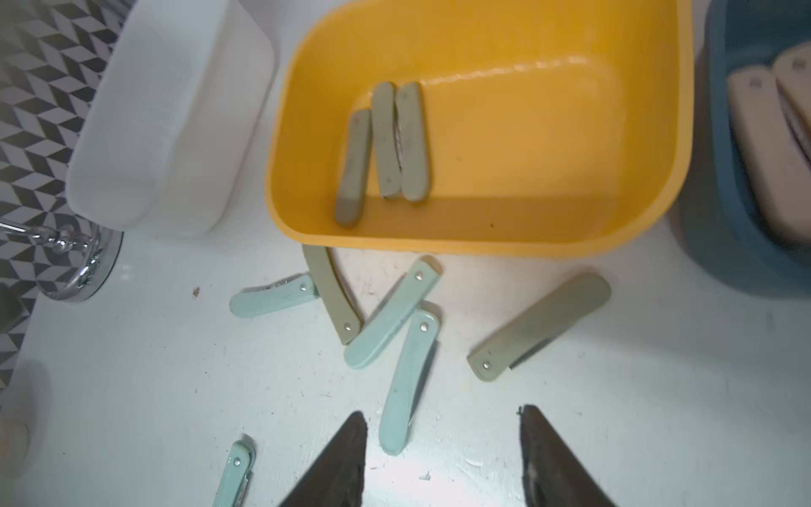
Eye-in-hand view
Am I to the right of the grey-green knife, meaning I should slide left? Return a boolean. Answer: false
How far forward until the jaws are level with the grey-green knife in metres? Answer: around 0.084 metres
